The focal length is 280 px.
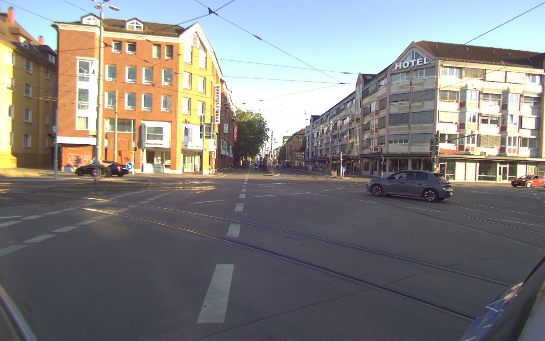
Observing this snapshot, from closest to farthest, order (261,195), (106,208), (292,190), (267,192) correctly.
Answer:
1. (106,208)
2. (261,195)
3. (267,192)
4. (292,190)

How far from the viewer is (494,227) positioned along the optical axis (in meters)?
7.40

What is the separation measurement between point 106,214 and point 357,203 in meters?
8.46

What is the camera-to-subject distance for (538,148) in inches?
1641

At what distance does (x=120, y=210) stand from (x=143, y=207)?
0.87 meters

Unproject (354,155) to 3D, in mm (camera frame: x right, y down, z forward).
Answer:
(17062, -2221, 56263)

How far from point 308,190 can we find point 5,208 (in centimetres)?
1268

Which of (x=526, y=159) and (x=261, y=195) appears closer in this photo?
(x=261, y=195)

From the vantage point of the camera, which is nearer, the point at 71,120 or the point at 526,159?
the point at 71,120

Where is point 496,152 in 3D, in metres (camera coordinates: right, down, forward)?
(32.91, -2.06, 40.78)

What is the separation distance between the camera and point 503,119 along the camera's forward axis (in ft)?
134

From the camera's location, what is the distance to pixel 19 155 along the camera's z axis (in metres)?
37.1

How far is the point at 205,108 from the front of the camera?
1553 inches

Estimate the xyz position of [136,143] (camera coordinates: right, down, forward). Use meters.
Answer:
(-16.71, -2.85, 35.52)

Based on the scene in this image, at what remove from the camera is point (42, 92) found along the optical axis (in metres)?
40.9

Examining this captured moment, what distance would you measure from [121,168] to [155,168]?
11221 mm

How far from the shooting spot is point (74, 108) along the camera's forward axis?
110 feet

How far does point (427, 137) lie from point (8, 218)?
44249 mm

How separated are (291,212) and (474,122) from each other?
42.9 meters

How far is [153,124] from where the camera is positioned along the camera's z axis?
35.4 m

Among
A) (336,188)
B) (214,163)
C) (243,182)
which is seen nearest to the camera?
(336,188)

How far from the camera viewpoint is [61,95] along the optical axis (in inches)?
1316

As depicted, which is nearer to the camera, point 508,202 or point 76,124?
point 508,202
